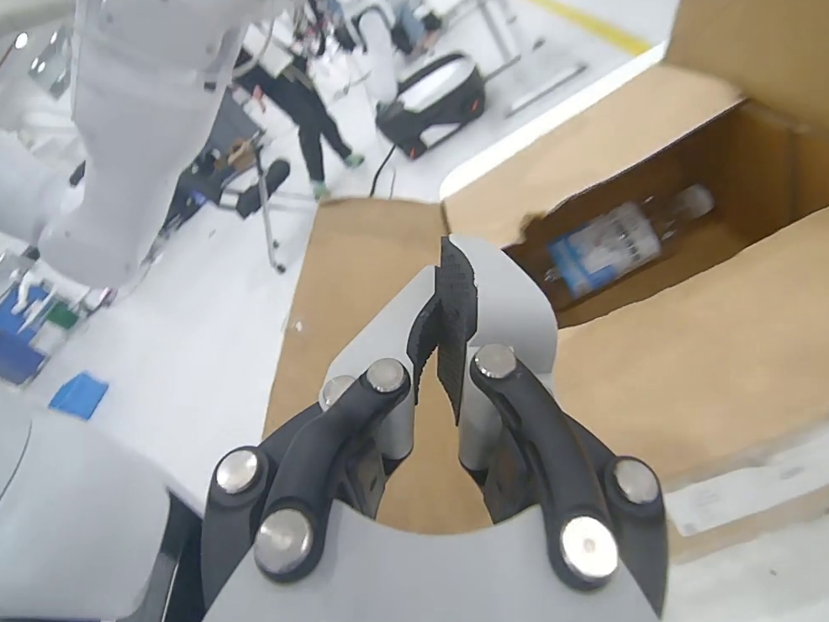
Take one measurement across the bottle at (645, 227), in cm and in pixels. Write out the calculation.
Actual size ~ 17.4 cm
Edges: (547, 280), (710, 194)
Apparent size = sqrt((710 - 547)**2 + (280 - 194)**2) = 184 px
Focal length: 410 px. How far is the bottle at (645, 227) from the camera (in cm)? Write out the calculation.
Distance from the camera = focal length * actual size / apparent size = 410 * 17.4 / 184 = 38.8 cm
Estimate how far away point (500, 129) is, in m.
2.12
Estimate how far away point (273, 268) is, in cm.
270.7
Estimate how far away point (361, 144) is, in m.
3.16
